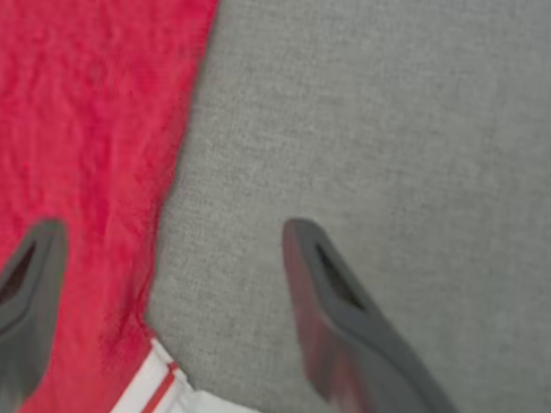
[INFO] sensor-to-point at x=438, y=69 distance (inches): 9.6
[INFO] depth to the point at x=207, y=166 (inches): 9.0
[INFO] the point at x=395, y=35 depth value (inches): 9.7
